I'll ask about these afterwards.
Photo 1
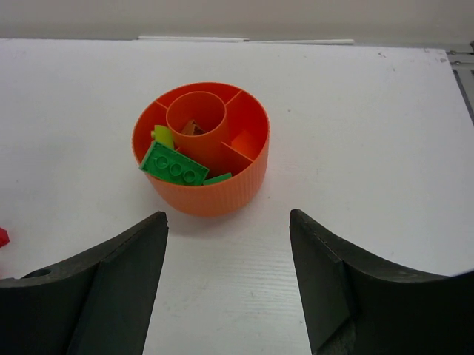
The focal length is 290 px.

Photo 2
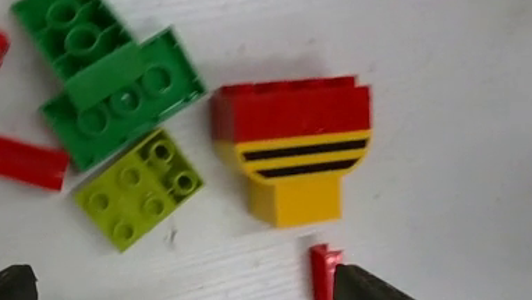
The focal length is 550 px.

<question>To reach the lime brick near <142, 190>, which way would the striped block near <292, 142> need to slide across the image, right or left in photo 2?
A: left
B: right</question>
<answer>A</answer>
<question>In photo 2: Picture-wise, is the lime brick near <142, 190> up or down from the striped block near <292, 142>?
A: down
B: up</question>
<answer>A</answer>
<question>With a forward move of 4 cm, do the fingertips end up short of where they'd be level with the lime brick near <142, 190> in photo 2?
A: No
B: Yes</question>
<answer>B</answer>
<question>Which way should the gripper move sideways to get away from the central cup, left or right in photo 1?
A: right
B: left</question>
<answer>A</answer>
